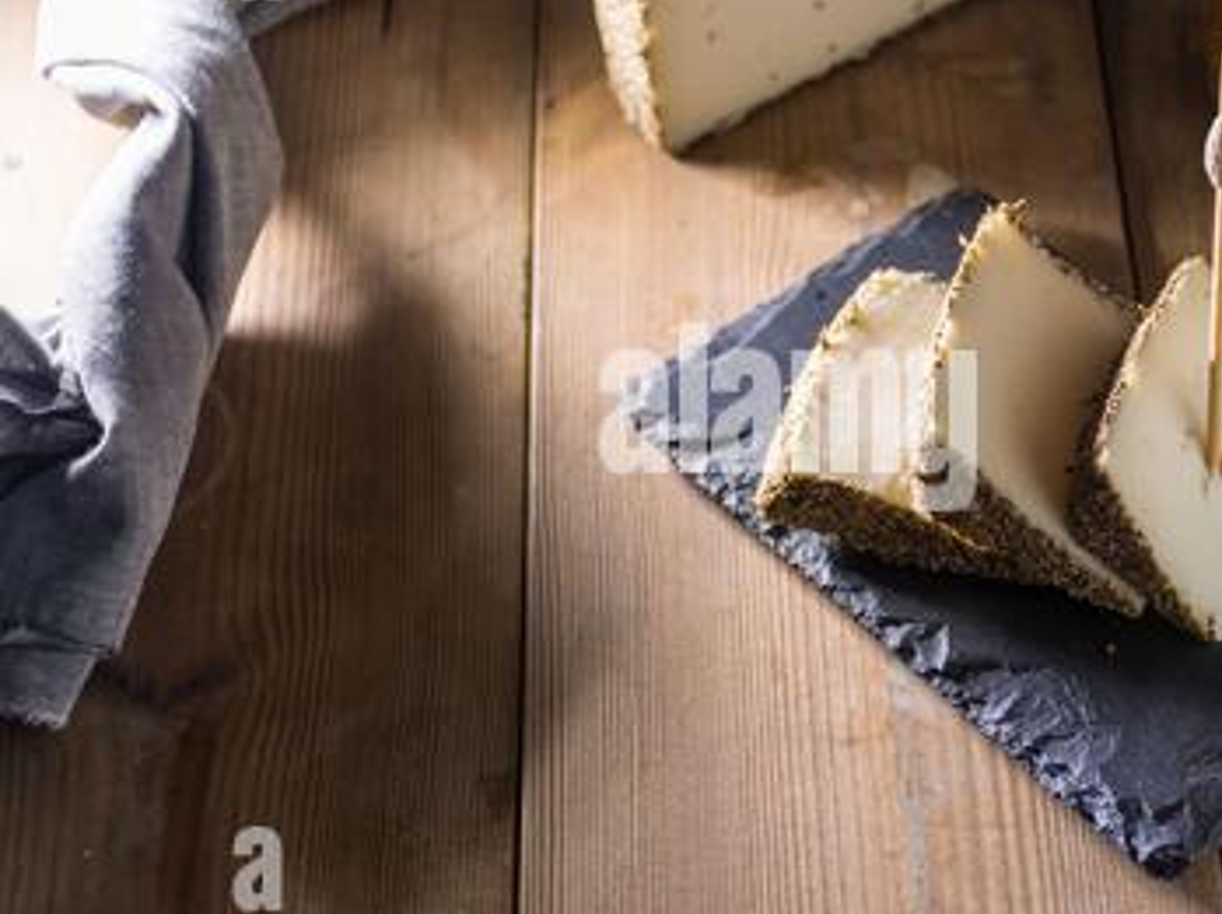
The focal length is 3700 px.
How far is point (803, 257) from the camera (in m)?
0.978
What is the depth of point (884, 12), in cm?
102.2
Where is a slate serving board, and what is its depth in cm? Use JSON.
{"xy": [1087, 663], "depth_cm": 87.3}
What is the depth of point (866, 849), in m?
0.854
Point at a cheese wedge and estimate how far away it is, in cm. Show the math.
Location: (1020, 404)
Endpoints: (1010, 208), (1031, 576)
Apparent span = √((1031 − 1010)² + (576 − 208)²) = 369 px
Real span ≈ 8.7 cm
Depth = focal length × real span / apparent span = 3700 × 8.7 / 369 = 87.2 cm
